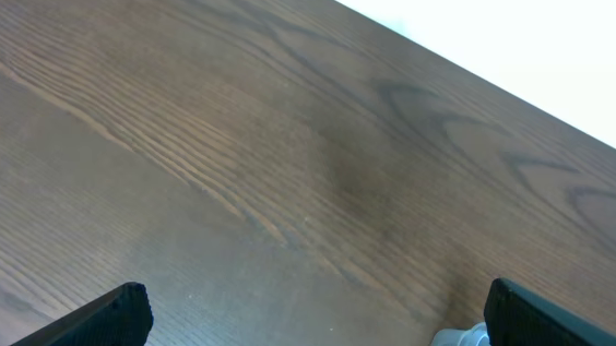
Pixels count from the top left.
<question>I need the actual distance from the spot at (48, 45) to the spot at (584, 305), not the on-screen one. (Unit: inches) Leave out the unit.</question>
<answer>29.7</answer>
<question>How far is the spot at (221, 234) to the spot at (1, 160) in inches? Leave out the unit.</question>
<answer>10.8</answer>
<question>What's the distance from my viewpoint to the spot at (221, 234) in inches? Leave out the unit.</question>
<answer>16.1</answer>
<question>What is the direct line distance between the spot at (593, 118) and the spot at (250, 126) in inches? Leave out the unit.</question>
<answer>18.0</answer>
<question>How far is the spot at (593, 118) from me, looking through this camera in inches? Leave out the unit.</question>
<answer>18.4</answer>
<question>Tell me the distance from the viewpoint to the spot at (250, 126). (Unit: inches) Leave out the unit.</question>
<answer>17.9</answer>
<question>Could you estimate how far the spot at (48, 45) is from the camera in inches? Leave out the unit.</question>
<answer>18.4</answer>
<question>Depth to the spot at (192, 207), please. (Unit: inches) Leave out the unit.</question>
<answer>16.4</answer>
